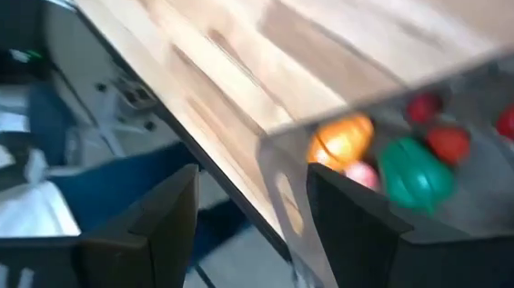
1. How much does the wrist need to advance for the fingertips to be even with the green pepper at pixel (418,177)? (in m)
approx. 0.091 m
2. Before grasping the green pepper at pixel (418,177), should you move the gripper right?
yes
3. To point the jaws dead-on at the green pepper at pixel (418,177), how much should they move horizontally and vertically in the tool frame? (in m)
right 0.127 m, down 0.056 m
